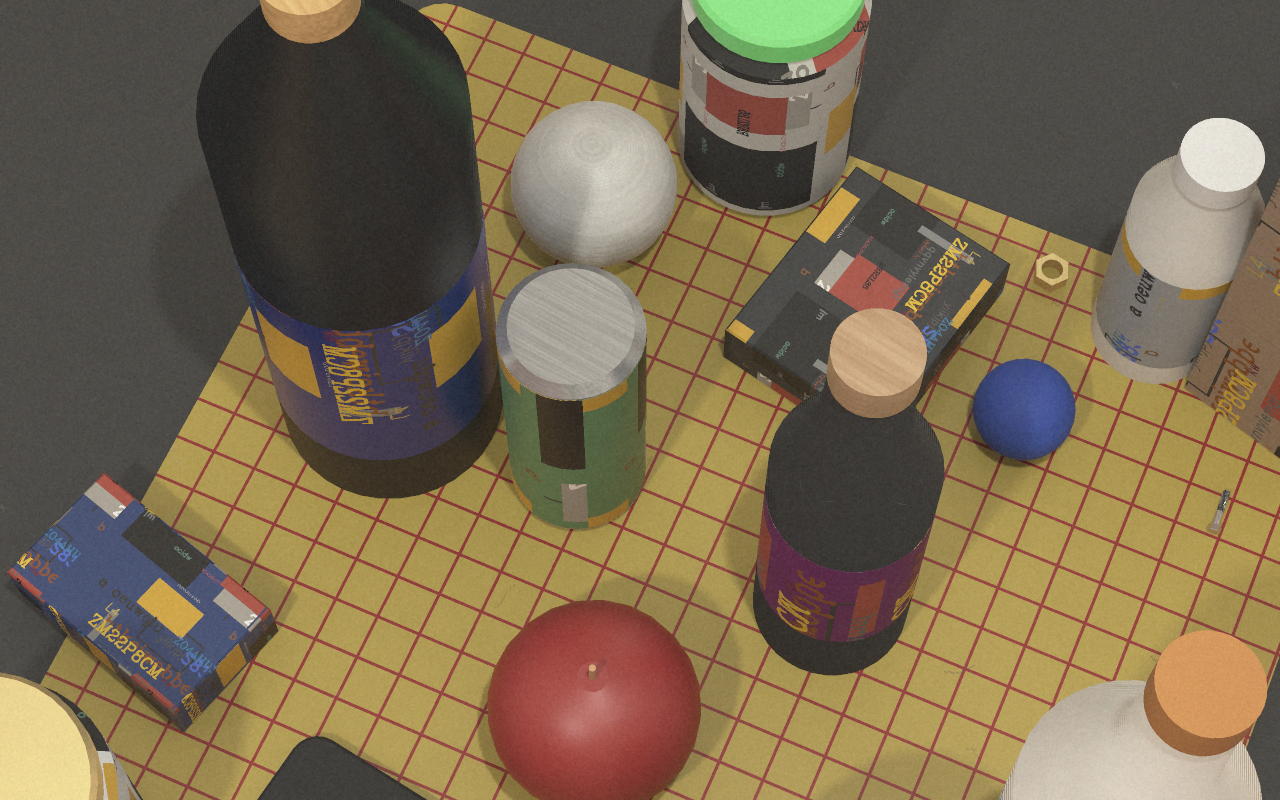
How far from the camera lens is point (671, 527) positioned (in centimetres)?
105.9

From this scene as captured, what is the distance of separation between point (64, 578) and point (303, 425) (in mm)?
107

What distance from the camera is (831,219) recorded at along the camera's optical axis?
1.083 m

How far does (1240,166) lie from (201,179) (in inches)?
16.85

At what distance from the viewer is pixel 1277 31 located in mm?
1152

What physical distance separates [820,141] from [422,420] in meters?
0.196

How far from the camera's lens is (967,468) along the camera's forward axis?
1.069 m

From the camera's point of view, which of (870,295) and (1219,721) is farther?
(870,295)

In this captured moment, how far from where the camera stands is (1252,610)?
1.046 m

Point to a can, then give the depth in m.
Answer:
[574, 393], 0.938 m

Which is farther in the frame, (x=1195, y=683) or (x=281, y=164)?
(x=281, y=164)

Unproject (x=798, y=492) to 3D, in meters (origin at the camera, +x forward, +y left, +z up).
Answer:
(0.903, -0.053, -0.031)

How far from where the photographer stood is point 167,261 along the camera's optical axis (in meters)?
1.108

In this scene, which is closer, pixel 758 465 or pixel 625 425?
pixel 625 425

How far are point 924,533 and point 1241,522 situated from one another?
190 millimetres

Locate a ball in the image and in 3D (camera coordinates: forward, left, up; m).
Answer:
(1024, 409), at (1.038, -0.148, -0.004)

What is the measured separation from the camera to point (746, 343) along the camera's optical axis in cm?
106.2

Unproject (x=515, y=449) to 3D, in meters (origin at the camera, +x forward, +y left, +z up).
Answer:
(1.012, 0.047, -0.019)

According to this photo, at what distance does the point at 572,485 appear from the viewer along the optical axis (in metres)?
1.012
